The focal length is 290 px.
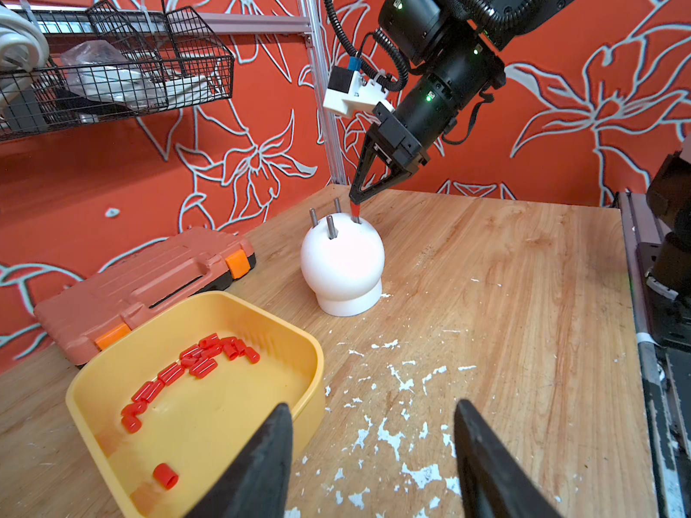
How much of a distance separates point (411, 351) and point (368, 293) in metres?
0.095

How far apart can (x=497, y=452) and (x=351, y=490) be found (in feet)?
0.719

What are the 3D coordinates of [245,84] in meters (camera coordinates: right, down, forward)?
(-0.239, -0.396, 0.716)

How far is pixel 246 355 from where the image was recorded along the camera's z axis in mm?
376

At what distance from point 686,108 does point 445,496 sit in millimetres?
697

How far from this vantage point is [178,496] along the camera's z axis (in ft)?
0.873

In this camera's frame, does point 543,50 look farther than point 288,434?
Yes

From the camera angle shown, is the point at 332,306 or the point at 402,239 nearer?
the point at 332,306

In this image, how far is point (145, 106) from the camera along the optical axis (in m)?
0.448

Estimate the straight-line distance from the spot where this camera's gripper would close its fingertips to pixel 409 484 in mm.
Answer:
190

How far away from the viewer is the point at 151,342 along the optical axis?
0.375m

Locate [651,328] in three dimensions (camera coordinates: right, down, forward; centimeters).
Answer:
(33.8, 7.2, 29.5)

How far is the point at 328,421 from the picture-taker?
0.960 feet

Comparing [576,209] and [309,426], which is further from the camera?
[576,209]

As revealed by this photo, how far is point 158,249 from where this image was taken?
0.580 metres

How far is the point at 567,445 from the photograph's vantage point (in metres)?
0.231

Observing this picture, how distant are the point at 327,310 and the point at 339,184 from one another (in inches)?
25.49

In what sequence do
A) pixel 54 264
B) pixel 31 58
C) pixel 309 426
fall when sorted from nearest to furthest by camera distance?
pixel 309 426 < pixel 31 58 < pixel 54 264

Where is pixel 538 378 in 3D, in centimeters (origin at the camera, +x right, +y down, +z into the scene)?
(19.5, 11.3, 28.0)

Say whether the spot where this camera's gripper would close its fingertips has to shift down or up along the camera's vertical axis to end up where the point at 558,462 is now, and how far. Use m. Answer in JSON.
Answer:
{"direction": "down", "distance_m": 0.105}

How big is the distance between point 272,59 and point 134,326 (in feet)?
2.210

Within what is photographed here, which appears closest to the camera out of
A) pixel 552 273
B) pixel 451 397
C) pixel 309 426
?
pixel 309 426

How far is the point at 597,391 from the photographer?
10.15 inches

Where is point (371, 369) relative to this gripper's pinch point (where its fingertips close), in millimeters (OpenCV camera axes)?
(22, 69, 235)

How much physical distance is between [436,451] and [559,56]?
2.211ft

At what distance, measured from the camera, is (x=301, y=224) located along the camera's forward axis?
2.269 ft

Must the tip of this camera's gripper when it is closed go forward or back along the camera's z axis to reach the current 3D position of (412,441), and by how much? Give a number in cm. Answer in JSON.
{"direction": "forward", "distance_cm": 16.4}
